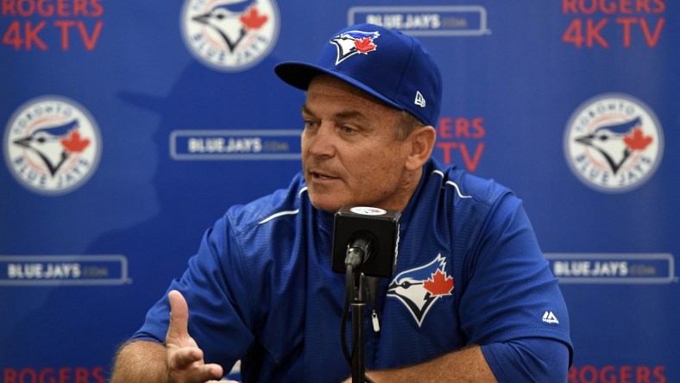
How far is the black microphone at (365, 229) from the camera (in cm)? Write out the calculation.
Edge pixels: (365, 206), (365, 275)
Actual span parallel to the image plane ≈ 9.0 cm
Span in pixels = 275 - 206 = 69 px
Focal length ≈ 3620 px
Depth = focal length · actual span / span in pixels = 3620 · 9.0 / 69 = 472.2 cm
